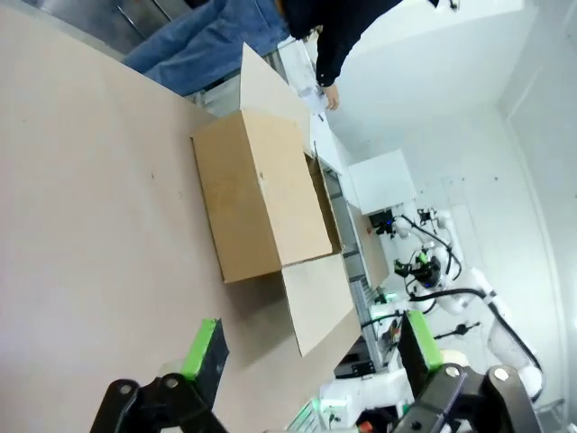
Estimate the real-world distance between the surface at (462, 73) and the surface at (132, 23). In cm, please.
251.0

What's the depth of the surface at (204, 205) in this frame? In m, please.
0.493

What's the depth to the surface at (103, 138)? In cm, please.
33.6

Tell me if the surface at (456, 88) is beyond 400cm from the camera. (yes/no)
no

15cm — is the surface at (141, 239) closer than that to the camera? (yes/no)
no

